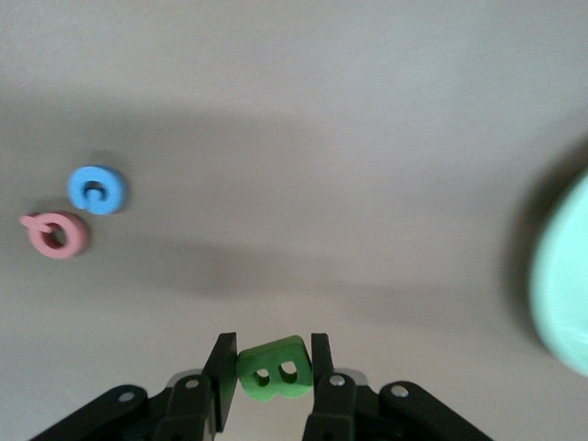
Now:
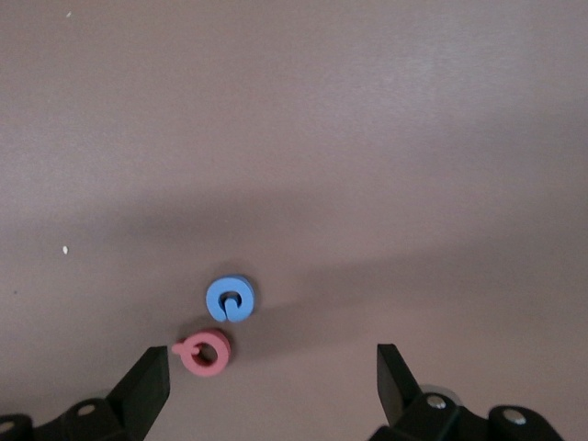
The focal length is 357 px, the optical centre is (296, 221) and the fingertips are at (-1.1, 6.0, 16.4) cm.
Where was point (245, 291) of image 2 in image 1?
[115, 188]
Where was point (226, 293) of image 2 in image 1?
[93, 183]
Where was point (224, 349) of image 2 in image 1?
[77, 237]
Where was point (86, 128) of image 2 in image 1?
out of view
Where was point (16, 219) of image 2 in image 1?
out of view
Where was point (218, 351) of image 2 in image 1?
[70, 237]
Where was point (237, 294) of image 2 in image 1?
[104, 188]
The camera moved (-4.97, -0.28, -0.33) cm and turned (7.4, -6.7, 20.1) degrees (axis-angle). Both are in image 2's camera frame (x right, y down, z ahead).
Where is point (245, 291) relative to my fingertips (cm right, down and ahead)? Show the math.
Match in image 1: (115, 188)
Lens distortion: small
With the camera's turn undone = (115, 188) rotated by (-7.4, 6.7, -20.1) degrees = (170, 288)
Shift in x = 170 − 245 = -75 px
Pixels from centre = 170 − 296 = -126 px
Depth = (focal length × move right − pixels from centre × move ahead) ÷ shift = (357 × (-4.97) − (-126) × (-0.33)) ÷ (-75) = (-1774.29 − 41.58) ÷ (-75) = -1815.87 ÷ (-75) = 24.2 cm
Right of the camera = (x − centre x) × depth ÷ focal length = (245 − 296) × 24.2 ÷ 357 = -3.5 cm
Down from the camera = (y − centre y) × depth ÷ focal length = (291 − 221) × 24.2 ÷ 357 = 4.7 cm
Offset = (right, down, depth) − fingertips = (-3.5, 4.7, 24.2) − (-1.1, 6.0, 16.4) = (-2.4, -1.3, 7.8) cm
If I closed now, would that point be between the fingertips? no
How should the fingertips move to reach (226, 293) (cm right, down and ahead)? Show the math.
Match in image 1: (93, 183)
Lens distortion: small
With the camera's turn undone = (93, 183) rotated by (-7.4, 6.7, -20.1) degrees = (150, 291)
Shift in x = 150 − 226 = -76 px
Pixels from centre = 150 − 296 = -146 px
Depth = (focal length × move right − pixels from centre × move ahead) ÷ shift = (357 × (-4.97) − (-146) × (-0.33)) ÷ (-76) = (-1774.29 − 48.18) ÷ (-76) = -1822.47 ÷ (-76) = 24.0 cm
Right of the camera = (x − centre x) × depth ÷ focal length = (226 − 296) × 24.0 ÷ 357 = -4.7 cm
Down from the camera = (y − centre y) × depth ÷ focal length = (293 − 221) × 24.0 ÷ 357 = 4.8 cm
Offset = (right, down, depth) − fingertips = (-4.7, 4.8, 24.0) − (-1.1, 6.0, 16.4) = (-3.6, -1.2, 7.6) cm
If I closed now, would that point be between the fingertips? no
